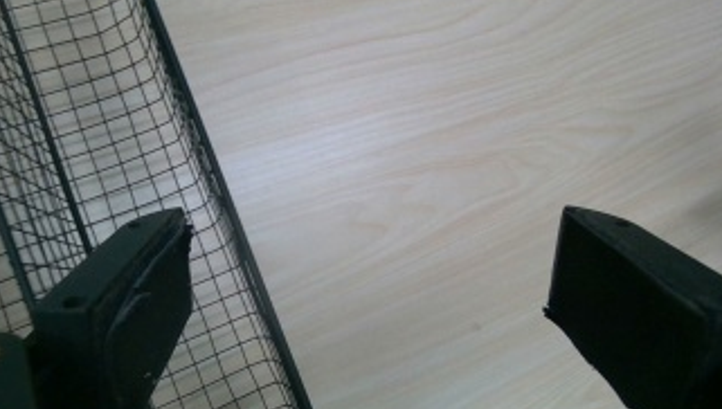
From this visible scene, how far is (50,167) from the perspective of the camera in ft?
0.889

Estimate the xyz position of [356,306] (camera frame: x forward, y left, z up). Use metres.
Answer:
(0.320, 0.004, -0.067)

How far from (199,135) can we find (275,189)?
126 millimetres

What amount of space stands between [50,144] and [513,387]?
0.337 metres

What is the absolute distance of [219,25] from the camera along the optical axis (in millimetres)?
324

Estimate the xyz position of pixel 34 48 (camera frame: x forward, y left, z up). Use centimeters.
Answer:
(27.9, 19.8, 9.5)

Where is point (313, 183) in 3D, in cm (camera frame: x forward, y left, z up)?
(32.6, 3.2, 1.4)

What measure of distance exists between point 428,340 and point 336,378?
2.66 inches

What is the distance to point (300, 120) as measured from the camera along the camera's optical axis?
33.1cm

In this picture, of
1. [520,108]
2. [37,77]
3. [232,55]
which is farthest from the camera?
[520,108]

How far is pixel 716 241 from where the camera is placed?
1.380ft

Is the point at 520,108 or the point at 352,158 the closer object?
the point at 352,158

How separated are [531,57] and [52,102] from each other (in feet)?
1.143

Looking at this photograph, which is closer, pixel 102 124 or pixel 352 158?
pixel 102 124

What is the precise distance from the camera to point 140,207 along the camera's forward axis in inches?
11.24

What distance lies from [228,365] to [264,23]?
0.749ft

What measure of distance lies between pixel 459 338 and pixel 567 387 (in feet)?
0.293

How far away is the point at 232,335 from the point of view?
0.292m

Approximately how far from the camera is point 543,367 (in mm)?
352

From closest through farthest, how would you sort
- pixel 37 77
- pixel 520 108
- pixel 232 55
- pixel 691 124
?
pixel 37 77, pixel 232 55, pixel 520 108, pixel 691 124

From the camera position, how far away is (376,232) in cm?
33.3

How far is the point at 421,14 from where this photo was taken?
37.7 cm
